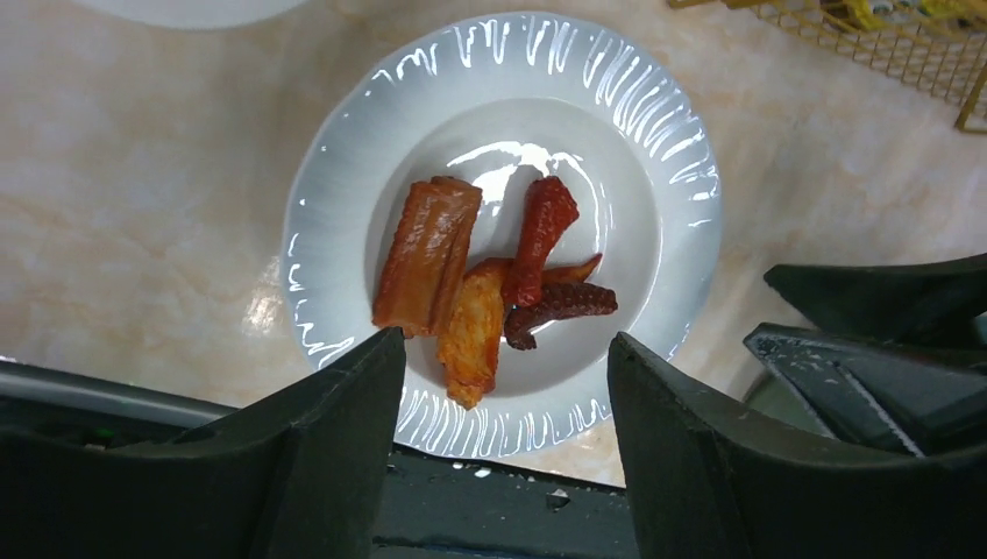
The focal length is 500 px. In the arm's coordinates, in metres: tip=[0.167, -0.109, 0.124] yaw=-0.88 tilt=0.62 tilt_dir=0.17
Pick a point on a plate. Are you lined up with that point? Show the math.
Plate: pixel (523, 96)
Where the gripper would land if lowered vertically: (439, 264)
Offset right in the image ≈ 0.038 m
Offset up in the image ≈ 0.071 m
Image right, in the arm's axes = (cos(yaw), sin(yaw)) = (cos(-0.88), sin(-0.88)) = (0.637, -0.771)
Image up, in the arm's axes = (-sin(yaw), cos(yaw)) = (0.771, 0.637)
Move = offset right × image right + offset up × image up = 0.038 × (0.637, -0.771) + 0.071 × (0.771, 0.637) = (0.079, 0.016) m
Goal = tip + move = (0.167, -0.109) + (0.079, 0.016) = (0.246, -0.093) m
Distance to move = √(0.079² + 0.016²) = 0.081 m
Lined up (within 0.02 m)? 0.081 ≥ 0.02, so no
